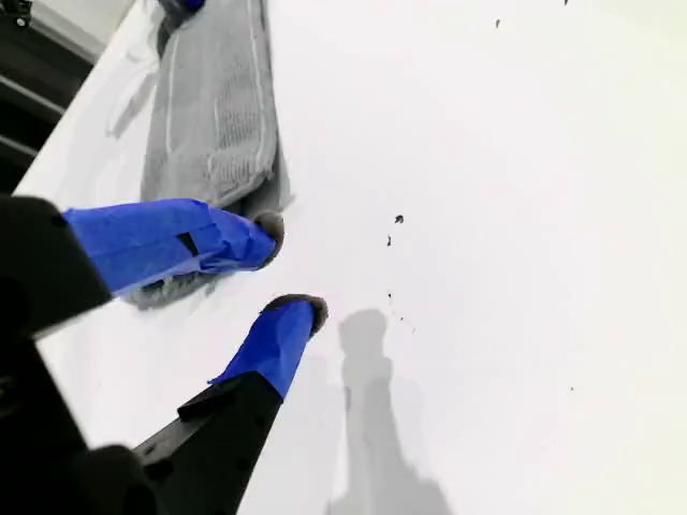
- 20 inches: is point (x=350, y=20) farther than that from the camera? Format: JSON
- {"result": false}
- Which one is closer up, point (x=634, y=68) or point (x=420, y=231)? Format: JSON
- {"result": "point (x=634, y=68)"}
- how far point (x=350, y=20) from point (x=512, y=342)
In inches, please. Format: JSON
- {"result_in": 8}
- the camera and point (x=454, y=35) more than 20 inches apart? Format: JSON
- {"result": false}
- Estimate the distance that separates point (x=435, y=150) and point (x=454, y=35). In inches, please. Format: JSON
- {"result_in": 2}
